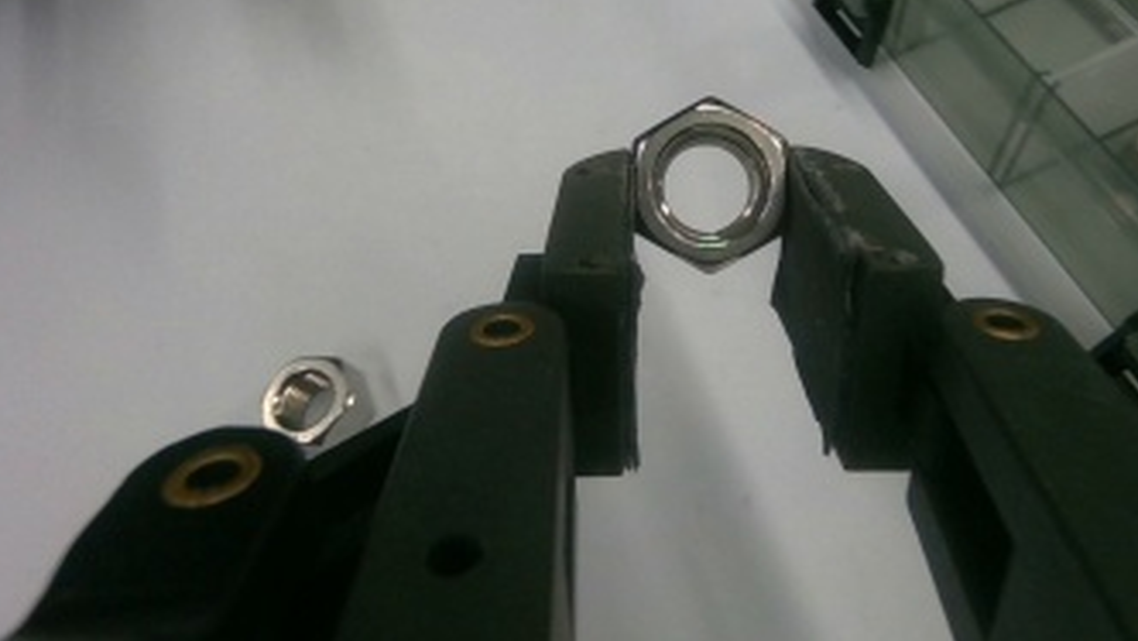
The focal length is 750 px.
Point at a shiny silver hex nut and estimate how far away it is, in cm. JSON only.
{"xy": [711, 125], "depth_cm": 10.9}
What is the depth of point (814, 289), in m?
0.090
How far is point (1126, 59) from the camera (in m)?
0.154
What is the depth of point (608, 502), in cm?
16.1
